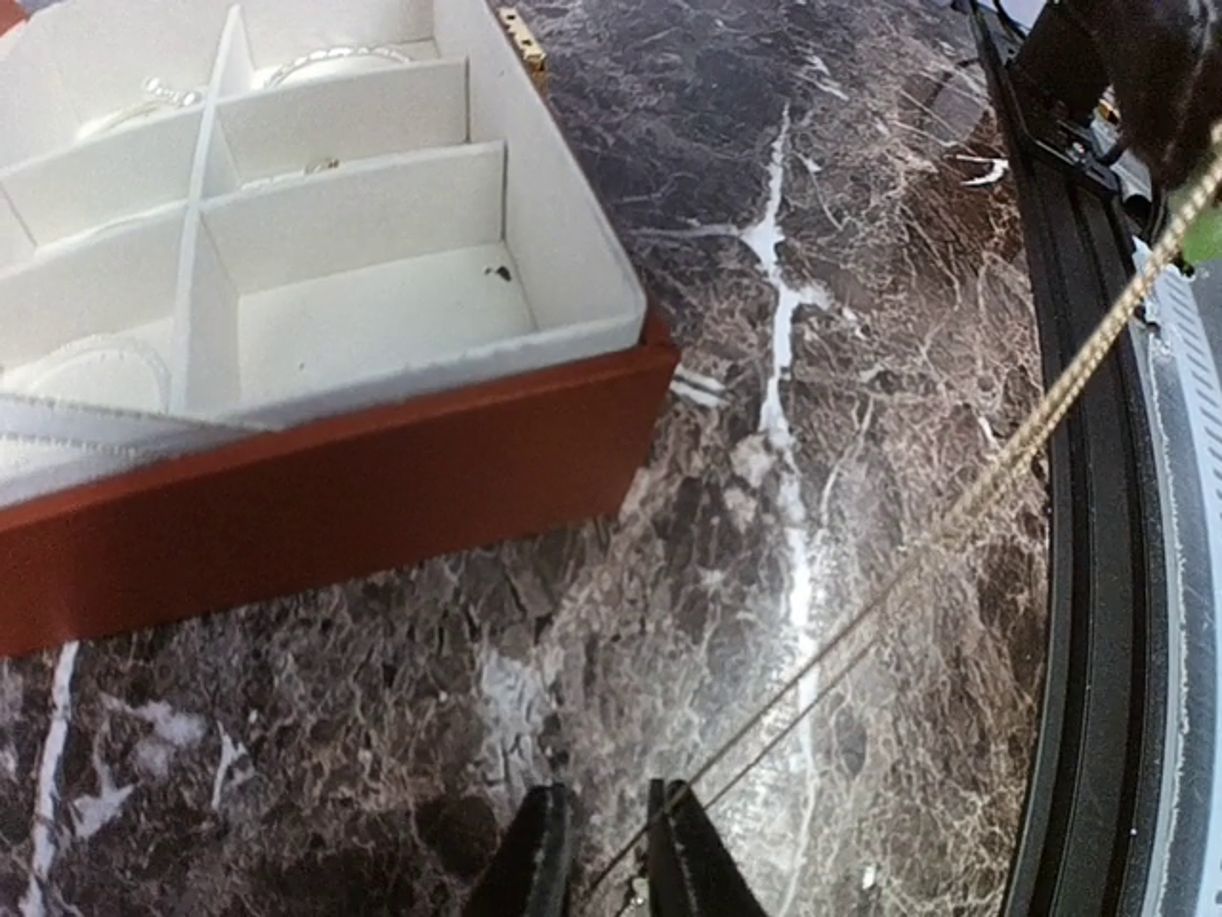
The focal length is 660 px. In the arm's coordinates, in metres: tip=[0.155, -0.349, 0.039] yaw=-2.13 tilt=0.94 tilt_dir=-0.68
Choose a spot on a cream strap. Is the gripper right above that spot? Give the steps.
Cream strap: at (982, 497)
Going straight down, the gripper lands at: (587, 805)
Gap right in the image: about 0.113 m
Gap up in the image: about 0.072 m
Image right, in the arm's axes = (cos(yaw), sin(yaw)) = (cos(-2.13), sin(-2.13)) = (-0.531, -0.848)
Image up, in the arm's axes = (-sin(yaw), cos(yaw)) = (0.848, -0.531)
Move = gap right * image right + gap up * image up = 0.113 * (-0.531, -0.848) + 0.072 * (0.848, -0.531) = (0.001, -0.134) m
New position = tip + move = (0.155, -0.349) + (0.001, -0.134) = (0.156, -0.483) m
Distance to move = sqrt(0.001^2 + (-0.134)^2) = 0.134 m
Lined up (within 0.02 m)? 0.134 >= 0.02, so no
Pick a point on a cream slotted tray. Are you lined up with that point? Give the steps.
Cream slotted tray: at (363, 220)
Going straight down, the gripper lands at: (587, 805)
Gap right in the image: about -0.060 m
Gap up in the image: about 0.132 m
Image right, in the arm's axes = (cos(yaw), sin(yaw)) = (cos(-2.13), sin(-2.13)) = (-0.531, -0.848)
Image up, in the arm's axes = (-sin(yaw), cos(yaw)) = (0.848, -0.531)
Move = gap right * image right + gap up * image up = -0.060 * (-0.531, -0.848) + 0.132 * (0.848, -0.531) = (0.144, -0.019) m
New position = tip + move = (0.155, -0.349) + (0.144, -0.019) = (0.299, -0.368) m
Distance to move = sqrt(0.144^2 + (-0.019)^2) = 0.145 m
Lined up (within 0.02 m)? 0.145 >= 0.02, so no
